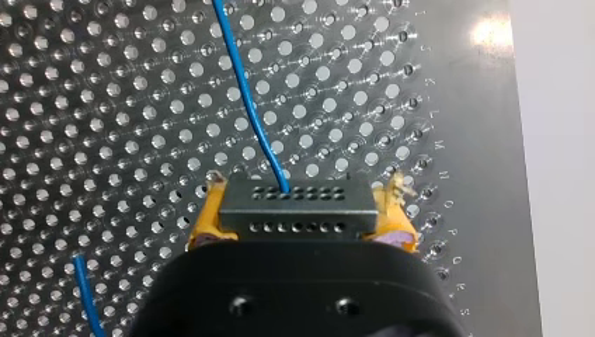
Is pixel (x=72, y=51) out past 60 centimeters from the camera?
Options: No | Yes
Answer: No
Please tell me whether pixel (x=62, y=230) or pixel (x=393, y=169) is farther from the camera.
Options: pixel (x=393, y=169) | pixel (x=62, y=230)
Answer: pixel (x=62, y=230)
Pixel (x=87, y=70) closer than 60 centimeters to the lens?
Options: No | Yes
Answer: Yes
Tell me the distance from the camera to pixel (x=145, y=121).
Options: 28.8 centimeters | 8.6 centimeters | 15.7 centimeters | 4.7 centimeters
Answer: 28.8 centimeters
